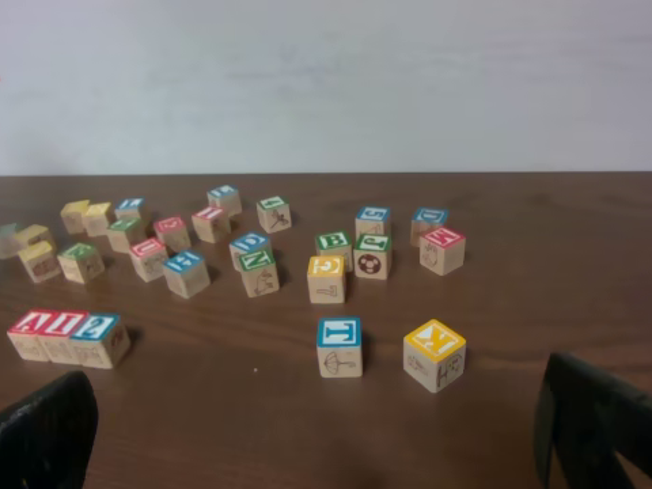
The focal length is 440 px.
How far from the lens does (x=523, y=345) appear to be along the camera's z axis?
0.328 m

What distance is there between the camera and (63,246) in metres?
0.518

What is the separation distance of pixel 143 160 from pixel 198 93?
6.24 inches

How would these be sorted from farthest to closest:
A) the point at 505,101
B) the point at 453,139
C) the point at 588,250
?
the point at 453,139 > the point at 505,101 > the point at 588,250

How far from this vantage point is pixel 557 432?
0.300 feet

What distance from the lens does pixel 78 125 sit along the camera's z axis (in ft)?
2.236

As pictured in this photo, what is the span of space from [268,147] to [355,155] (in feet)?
0.417

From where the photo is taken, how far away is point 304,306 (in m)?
0.386

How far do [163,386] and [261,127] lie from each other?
40.8 centimetres

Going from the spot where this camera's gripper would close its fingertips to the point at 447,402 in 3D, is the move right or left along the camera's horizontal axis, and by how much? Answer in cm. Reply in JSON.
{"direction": "right", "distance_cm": 8.4}

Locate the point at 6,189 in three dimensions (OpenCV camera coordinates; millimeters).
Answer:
(-536, -92, 709)

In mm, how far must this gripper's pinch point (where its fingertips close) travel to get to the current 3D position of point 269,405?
220

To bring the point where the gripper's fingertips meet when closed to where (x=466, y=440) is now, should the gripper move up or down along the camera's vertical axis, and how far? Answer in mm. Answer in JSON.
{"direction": "down", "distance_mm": 83}

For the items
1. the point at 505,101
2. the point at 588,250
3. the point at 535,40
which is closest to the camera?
the point at 588,250

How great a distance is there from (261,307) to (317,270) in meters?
0.060

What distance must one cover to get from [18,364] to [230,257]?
0.208 metres

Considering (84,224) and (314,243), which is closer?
(314,243)

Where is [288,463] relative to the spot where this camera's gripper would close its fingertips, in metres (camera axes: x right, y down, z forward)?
(-0.018, 0.097, 0.167)

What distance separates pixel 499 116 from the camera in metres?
0.555

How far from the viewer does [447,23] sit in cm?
51.3

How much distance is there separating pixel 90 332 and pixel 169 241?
15.4 cm

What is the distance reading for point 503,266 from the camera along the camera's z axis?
41.2 cm

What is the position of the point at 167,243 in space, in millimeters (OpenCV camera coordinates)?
(-171, -1, 468)

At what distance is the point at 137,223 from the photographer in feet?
1.606

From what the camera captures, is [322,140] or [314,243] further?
[322,140]

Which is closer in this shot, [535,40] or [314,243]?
[314,243]

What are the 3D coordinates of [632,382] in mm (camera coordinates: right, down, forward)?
(199, 90, 294)
